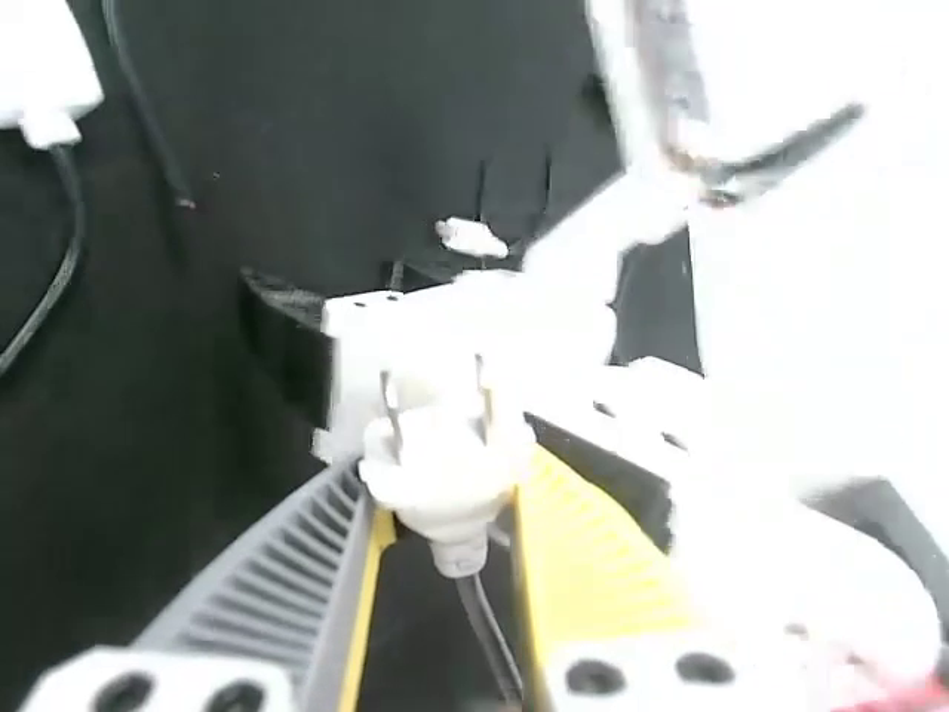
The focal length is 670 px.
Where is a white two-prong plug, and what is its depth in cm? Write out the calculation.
Location: (442, 463)
Edge pixels: (369, 425), (512, 490)
Size in the image = sqrt((512 - 369)^2 + (490 - 425)^2) = 157 px
True size ≈ 2.8 cm
Depth = focal length * true size / size in the image = 670 * 2.8 / 157 = 11.9 cm
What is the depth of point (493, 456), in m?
0.114
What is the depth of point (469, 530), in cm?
11.7
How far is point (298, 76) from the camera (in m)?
0.295
